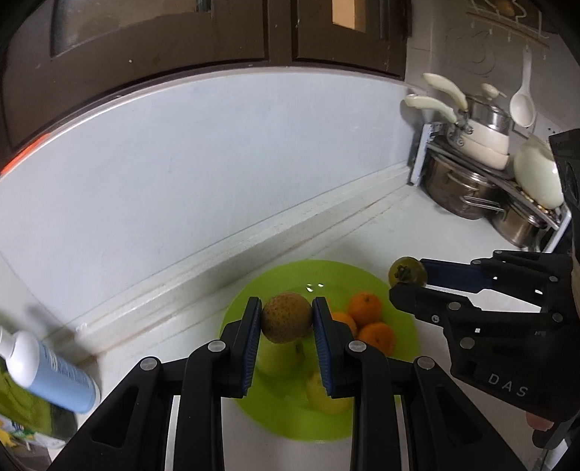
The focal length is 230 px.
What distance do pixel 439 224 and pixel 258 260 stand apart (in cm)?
37.1

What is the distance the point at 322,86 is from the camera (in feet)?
0.797

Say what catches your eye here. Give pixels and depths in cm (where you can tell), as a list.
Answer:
- blue pump bottle (46, 368)
- lime-green plate (405, 331): 22.5 cm
- brown speckled pear (285, 317): 10.6 cm

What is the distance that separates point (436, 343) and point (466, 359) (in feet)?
0.709

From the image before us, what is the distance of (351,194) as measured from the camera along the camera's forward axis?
0.392 meters

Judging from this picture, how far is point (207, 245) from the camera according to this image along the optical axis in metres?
0.267

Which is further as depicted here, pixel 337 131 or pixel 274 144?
pixel 337 131

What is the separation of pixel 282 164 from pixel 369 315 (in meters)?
0.205

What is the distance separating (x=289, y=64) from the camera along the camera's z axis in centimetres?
26.3

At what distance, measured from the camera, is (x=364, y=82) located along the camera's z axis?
279 mm

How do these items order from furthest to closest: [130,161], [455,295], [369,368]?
[130,161]
[455,295]
[369,368]

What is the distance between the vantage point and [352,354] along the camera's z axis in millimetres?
73

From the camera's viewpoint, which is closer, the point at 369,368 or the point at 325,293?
the point at 369,368

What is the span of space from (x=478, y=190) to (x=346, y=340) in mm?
485

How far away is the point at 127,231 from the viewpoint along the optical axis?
0.188m

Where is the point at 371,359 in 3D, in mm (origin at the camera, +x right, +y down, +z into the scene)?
(29, 43, 69)

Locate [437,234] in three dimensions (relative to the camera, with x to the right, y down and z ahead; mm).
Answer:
(289, -6, 386)

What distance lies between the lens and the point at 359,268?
0.971 ft
